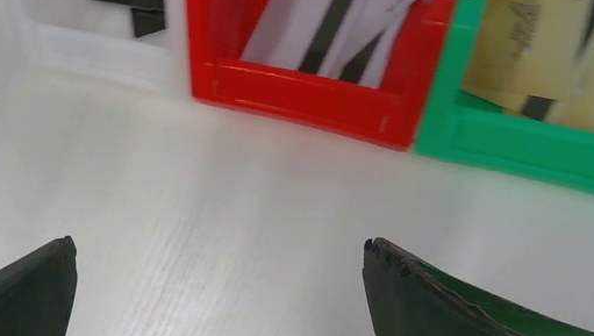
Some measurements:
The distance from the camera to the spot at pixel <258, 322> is two hundred sixty-eight millimetres.
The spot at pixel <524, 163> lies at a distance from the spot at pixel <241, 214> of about one hundred forty-two millimetres.
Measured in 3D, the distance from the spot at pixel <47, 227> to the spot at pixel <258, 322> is one hundred forty-nine millimetres.
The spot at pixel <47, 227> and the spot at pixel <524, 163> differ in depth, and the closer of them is the spot at pixel <524, 163>.
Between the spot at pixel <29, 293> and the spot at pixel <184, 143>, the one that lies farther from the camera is the spot at pixel <184, 143>.
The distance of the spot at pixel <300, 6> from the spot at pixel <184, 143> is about one hundred seven millimetres.
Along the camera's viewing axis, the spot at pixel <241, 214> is two hundred eighty-four millimetres out.
